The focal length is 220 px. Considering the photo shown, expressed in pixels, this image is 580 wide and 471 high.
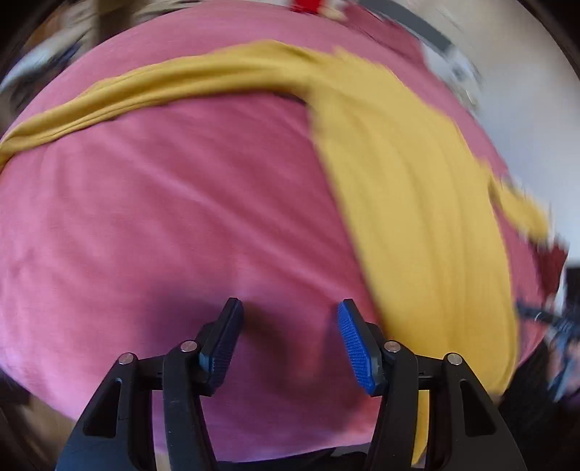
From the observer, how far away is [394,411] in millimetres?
46
